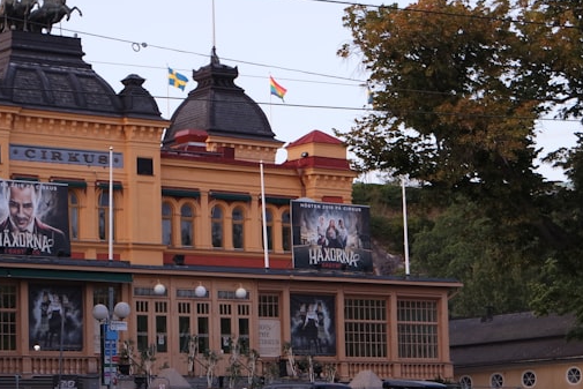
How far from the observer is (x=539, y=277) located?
5280 centimetres

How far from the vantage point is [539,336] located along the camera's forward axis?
7321 cm

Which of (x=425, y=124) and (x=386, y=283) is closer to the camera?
(x=425, y=124)

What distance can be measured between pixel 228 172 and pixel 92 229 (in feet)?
28.0

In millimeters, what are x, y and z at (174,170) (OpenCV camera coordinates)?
(-5510, -1145, 69279)

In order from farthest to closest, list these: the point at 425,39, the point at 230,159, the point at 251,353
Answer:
the point at 230,159 → the point at 251,353 → the point at 425,39

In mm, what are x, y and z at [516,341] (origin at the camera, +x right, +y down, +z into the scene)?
(11416, 7443, 74737)

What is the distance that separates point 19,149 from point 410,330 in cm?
1933

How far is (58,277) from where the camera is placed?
55.8 meters

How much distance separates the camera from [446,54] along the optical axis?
878 inches

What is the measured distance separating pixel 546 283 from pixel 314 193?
25450mm

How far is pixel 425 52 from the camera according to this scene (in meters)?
22.4

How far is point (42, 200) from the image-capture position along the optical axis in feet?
196

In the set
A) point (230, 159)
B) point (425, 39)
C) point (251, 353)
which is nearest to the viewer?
point (425, 39)

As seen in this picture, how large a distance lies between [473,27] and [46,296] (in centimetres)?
3635

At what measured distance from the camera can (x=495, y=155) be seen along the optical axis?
22.2m

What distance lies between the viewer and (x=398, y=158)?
23.1 metres

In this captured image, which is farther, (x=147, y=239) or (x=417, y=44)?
(x=147, y=239)

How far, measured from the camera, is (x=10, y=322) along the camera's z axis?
5497 cm

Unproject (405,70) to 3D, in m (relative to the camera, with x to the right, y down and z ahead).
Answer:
(1.72, -1.86, 22.18)

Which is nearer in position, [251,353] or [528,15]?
[528,15]

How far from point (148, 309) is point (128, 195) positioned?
30.3 ft

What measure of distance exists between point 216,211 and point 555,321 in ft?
58.0
